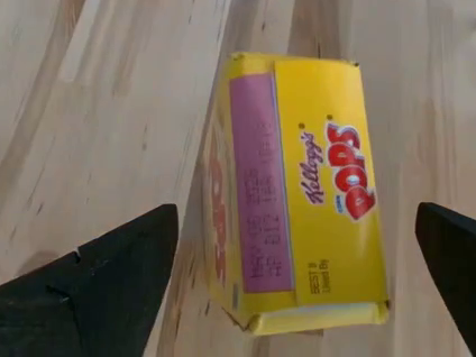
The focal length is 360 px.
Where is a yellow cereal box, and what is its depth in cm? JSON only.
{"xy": [301, 232], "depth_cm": 8.6}
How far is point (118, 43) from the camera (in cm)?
22.6
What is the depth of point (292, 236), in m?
0.085
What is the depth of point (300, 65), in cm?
9.9
